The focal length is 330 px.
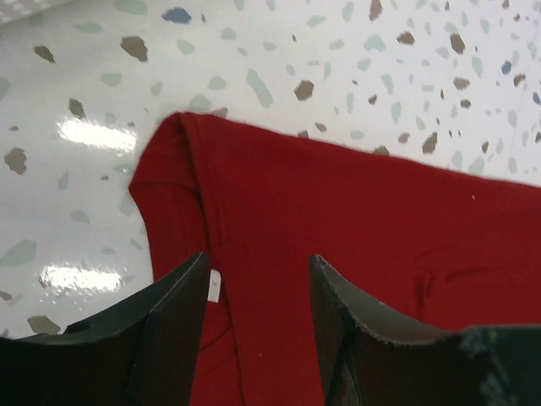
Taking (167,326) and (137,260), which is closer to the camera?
(167,326)

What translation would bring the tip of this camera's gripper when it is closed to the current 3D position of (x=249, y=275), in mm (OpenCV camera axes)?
(-13, 32, 119)

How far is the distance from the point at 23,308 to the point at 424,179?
34.1 cm

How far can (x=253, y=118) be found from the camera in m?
0.260

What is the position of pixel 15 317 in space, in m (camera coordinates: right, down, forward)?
(-0.175, 0.075, 0.218)

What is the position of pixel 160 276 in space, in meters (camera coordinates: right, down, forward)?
(-0.087, 0.053, 0.246)

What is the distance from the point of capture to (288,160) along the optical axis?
0.872 feet

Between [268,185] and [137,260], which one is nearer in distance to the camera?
[137,260]

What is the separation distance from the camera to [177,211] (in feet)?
0.807

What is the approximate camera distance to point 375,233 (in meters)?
0.301

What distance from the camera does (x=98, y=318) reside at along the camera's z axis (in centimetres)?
7.8

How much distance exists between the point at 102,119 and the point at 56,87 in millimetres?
33

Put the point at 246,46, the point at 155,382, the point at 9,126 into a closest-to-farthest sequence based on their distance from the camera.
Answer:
the point at 155,382 < the point at 9,126 < the point at 246,46

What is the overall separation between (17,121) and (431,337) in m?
0.258

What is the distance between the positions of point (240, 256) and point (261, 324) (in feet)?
0.204

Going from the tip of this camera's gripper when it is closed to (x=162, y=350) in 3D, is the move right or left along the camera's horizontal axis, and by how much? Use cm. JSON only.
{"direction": "left", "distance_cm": 2.1}

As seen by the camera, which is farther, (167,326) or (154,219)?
(154,219)

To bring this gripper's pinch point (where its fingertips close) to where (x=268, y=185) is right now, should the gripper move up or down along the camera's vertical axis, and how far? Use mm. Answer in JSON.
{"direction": "up", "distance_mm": 40}

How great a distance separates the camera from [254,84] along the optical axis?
0.258m

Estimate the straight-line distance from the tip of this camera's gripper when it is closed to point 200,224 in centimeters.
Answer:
11.5

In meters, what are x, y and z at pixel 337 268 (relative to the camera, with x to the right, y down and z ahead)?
(0.054, 0.055, 0.291)

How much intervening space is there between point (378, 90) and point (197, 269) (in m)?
0.247

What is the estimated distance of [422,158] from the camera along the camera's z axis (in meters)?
0.318

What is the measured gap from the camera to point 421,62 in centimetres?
30.8

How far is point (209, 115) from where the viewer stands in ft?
0.806

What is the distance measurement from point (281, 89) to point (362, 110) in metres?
0.077

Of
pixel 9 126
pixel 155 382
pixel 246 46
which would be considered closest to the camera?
pixel 155 382
